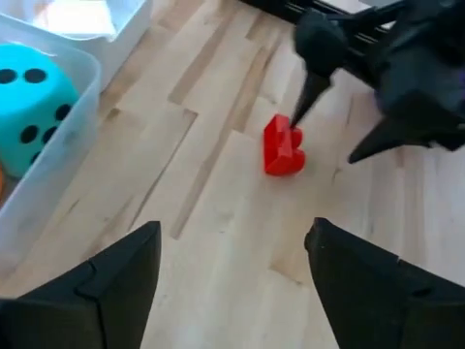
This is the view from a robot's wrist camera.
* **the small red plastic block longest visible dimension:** 67 mm
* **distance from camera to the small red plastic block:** 328 mm
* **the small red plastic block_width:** 39 mm
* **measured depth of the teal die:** 231 mm
